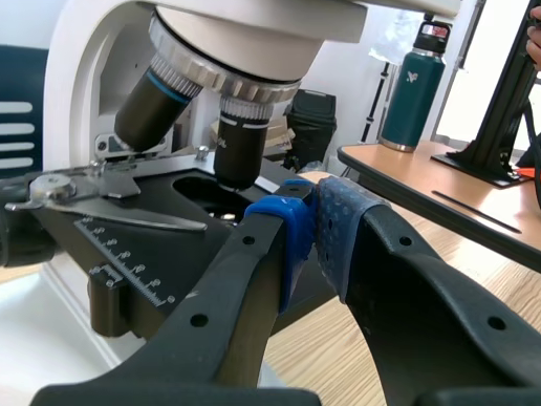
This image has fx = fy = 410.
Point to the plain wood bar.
Not found
Give me the range from the camera to point (224, 347). I need it in mm.
About 65mm
